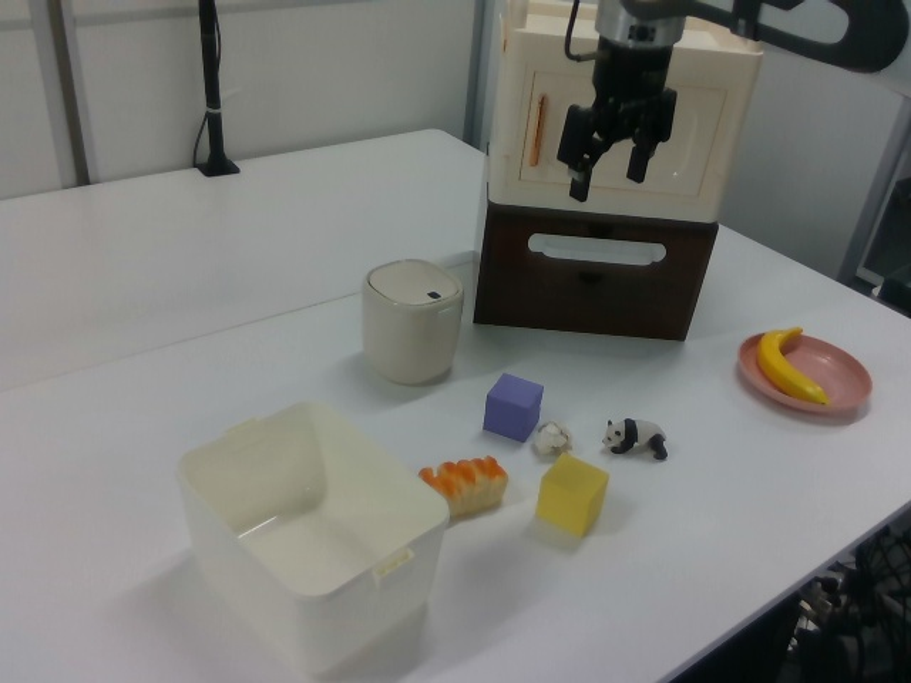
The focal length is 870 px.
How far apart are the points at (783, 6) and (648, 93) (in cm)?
24.9
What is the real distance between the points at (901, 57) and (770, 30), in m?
0.09
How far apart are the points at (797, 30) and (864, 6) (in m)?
0.05
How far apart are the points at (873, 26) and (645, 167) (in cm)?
39.0
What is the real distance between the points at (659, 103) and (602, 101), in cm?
9.3
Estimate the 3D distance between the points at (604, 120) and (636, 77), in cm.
5.4
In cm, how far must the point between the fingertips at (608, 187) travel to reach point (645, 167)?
4.9
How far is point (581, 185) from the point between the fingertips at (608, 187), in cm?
5.6
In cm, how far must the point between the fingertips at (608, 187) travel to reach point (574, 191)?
5.7
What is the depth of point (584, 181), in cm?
93.3
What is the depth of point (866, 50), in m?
0.61
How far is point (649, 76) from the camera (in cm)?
86.5
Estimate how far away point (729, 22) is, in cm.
66.7
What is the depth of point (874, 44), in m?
0.60
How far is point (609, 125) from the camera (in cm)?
90.6
